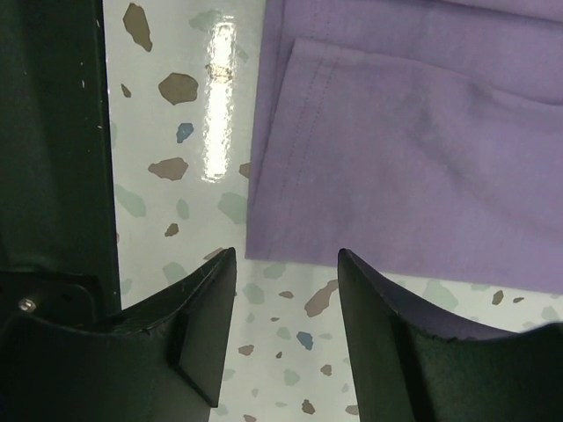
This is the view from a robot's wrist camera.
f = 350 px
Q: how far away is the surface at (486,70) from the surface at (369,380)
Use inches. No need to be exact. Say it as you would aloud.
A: Six inches.
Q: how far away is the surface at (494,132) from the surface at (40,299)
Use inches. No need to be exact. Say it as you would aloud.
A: Eleven inches.
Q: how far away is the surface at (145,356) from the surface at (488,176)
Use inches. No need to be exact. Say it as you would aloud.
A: Seven inches.
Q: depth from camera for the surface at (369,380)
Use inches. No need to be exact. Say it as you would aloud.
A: Four inches.
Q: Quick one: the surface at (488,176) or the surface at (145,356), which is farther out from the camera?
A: The surface at (488,176).
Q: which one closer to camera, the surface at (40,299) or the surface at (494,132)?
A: The surface at (494,132).
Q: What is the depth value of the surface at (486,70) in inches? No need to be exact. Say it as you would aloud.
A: Six inches.
